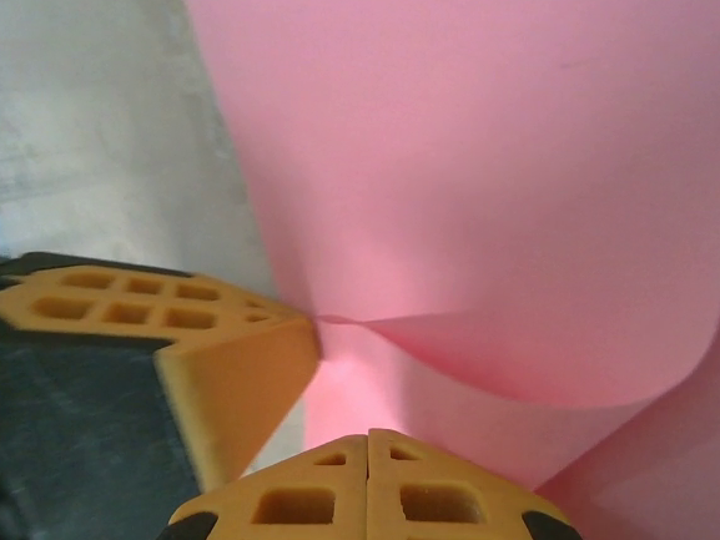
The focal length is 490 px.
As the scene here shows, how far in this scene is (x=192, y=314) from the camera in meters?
0.11

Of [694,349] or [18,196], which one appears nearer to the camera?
[694,349]

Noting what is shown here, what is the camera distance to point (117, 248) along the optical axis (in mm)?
225

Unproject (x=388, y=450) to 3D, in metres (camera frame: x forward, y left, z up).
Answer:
(0.082, -0.005, -0.031)

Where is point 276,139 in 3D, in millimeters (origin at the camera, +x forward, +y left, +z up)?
(109, 18, 29)

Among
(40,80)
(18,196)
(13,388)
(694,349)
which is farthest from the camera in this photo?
(18,196)

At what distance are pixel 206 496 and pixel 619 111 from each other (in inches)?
2.88

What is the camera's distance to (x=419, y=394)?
3.83 inches

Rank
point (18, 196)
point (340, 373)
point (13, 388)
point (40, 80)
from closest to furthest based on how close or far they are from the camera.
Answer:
point (13, 388) → point (340, 373) → point (40, 80) → point (18, 196)

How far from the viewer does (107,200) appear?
213 millimetres

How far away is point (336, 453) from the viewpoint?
3.23 inches

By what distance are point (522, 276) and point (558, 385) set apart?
0.02m

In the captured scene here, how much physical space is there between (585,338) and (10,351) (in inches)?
3.52

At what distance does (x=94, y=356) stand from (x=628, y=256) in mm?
84

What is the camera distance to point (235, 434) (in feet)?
0.32

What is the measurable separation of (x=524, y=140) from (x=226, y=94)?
78 millimetres

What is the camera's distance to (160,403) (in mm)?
89

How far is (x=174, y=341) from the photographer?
0.09m

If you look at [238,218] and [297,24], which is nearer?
[297,24]

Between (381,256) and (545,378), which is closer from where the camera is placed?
(545,378)

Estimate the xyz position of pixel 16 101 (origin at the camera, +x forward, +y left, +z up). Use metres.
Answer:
(0.279, 0.193, 0.095)

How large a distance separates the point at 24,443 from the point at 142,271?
1.97 inches

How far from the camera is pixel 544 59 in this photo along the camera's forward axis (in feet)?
0.20
